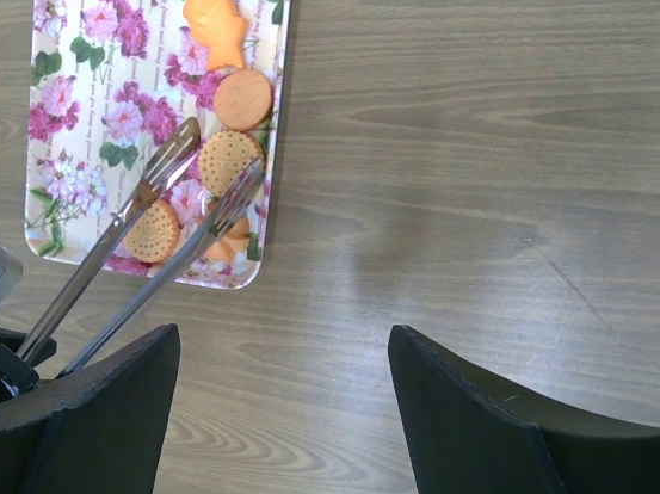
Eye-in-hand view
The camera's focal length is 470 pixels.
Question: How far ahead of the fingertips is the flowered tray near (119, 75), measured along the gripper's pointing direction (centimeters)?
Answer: 26.3 cm or so.

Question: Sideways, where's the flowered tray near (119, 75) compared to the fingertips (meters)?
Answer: Around 0.124 m to the left.

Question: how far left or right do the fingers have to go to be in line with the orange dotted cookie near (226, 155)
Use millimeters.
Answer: 38 mm to the left.

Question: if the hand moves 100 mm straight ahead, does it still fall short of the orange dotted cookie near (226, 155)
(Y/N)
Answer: Y

